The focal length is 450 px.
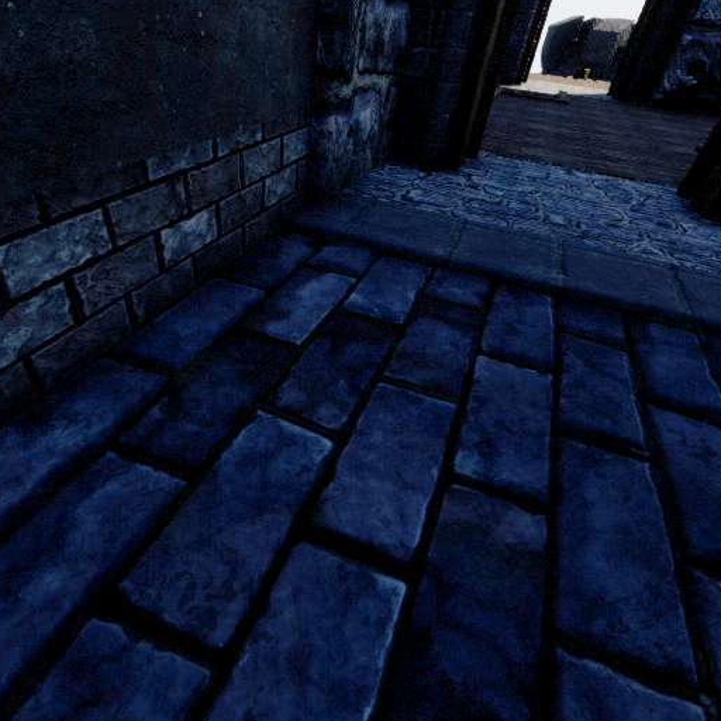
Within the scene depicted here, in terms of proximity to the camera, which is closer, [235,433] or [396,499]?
[396,499]

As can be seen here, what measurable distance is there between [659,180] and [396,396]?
389 centimetres

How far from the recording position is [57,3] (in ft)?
3.33

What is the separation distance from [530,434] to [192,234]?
4.57 ft

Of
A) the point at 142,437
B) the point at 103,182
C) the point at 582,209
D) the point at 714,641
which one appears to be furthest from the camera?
the point at 582,209

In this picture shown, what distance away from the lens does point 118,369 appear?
4.48ft

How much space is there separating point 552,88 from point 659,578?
1092 centimetres

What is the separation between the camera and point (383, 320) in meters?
1.86

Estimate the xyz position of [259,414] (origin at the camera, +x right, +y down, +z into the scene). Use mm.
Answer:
(-298, 161, 1286)

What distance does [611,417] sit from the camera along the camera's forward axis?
1.49 meters

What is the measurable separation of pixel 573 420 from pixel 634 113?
26.6ft

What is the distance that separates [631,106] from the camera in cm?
835

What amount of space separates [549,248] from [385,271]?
0.95 metres

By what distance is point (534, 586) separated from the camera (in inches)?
39.5

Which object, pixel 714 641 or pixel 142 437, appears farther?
pixel 142 437

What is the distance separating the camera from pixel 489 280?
225cm

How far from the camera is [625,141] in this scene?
5480 mm

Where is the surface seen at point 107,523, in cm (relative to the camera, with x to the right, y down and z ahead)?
(-56, 36, 94)

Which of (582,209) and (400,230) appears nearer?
(400,230)

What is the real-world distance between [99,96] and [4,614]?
123 centimetres

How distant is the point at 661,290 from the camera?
7.34ft

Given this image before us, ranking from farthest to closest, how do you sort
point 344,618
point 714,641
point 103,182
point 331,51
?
point 331,51
point 103,182
point 714,641
point 344,618

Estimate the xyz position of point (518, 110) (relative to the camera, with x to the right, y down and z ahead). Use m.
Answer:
(2.12, -3.37, 6.60)
